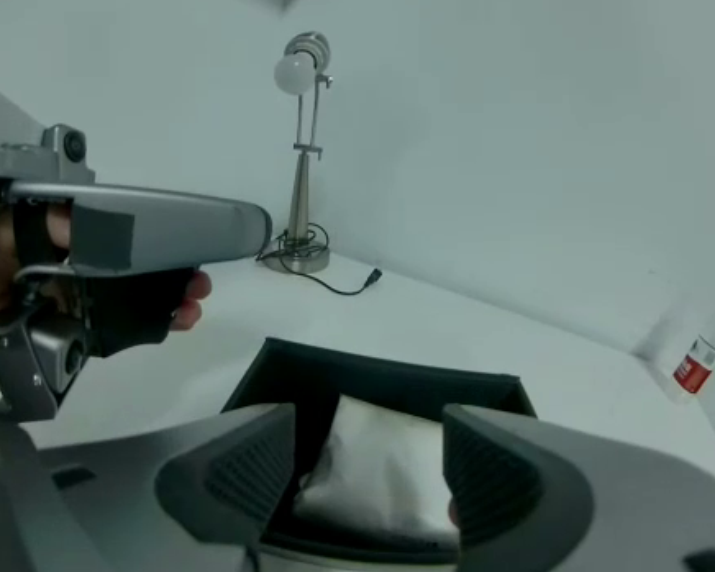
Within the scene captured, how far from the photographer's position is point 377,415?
6.48 inches

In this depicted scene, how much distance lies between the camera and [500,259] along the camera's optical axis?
1.498ft

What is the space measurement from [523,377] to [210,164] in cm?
78.8

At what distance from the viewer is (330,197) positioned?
0.606 metres

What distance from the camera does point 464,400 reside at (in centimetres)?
16.9

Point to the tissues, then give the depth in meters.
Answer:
(376, 467), 0.134 meters

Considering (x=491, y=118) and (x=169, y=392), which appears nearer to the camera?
(x=169, y=392)

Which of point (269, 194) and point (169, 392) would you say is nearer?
point (169, 392)

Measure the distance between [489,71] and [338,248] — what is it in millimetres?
520

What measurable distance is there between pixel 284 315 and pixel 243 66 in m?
0.656

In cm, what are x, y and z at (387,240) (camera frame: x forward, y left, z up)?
(56.9, -7.1, 10.7)

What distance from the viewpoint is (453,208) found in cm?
47.2

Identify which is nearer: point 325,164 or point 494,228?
point 494,228

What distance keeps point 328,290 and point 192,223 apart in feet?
1.212

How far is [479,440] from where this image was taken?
0.216 ft

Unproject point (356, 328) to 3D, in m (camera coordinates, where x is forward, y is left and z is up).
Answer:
(0.367, 0.001, -0.064)

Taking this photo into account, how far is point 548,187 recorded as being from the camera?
36.7 centimetres

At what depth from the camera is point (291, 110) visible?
63.3cm
